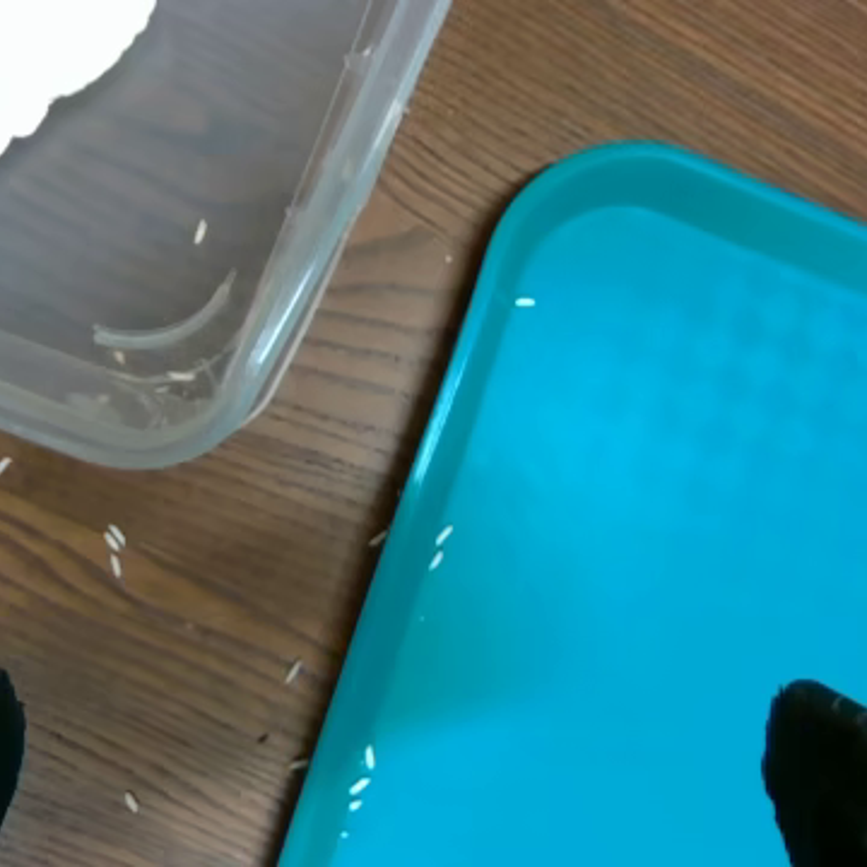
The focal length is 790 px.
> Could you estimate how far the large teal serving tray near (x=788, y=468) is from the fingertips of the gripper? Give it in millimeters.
202
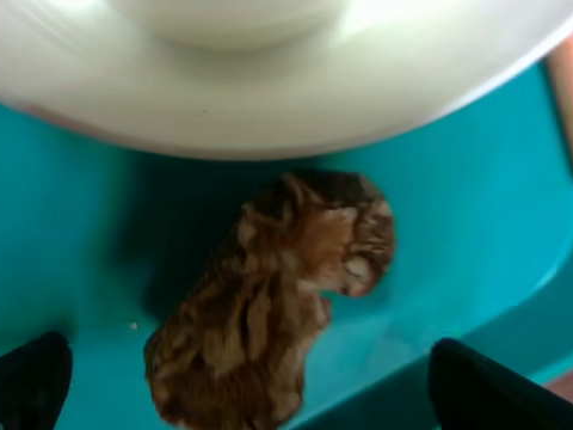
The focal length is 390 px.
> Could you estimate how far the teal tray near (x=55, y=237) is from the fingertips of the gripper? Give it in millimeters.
55
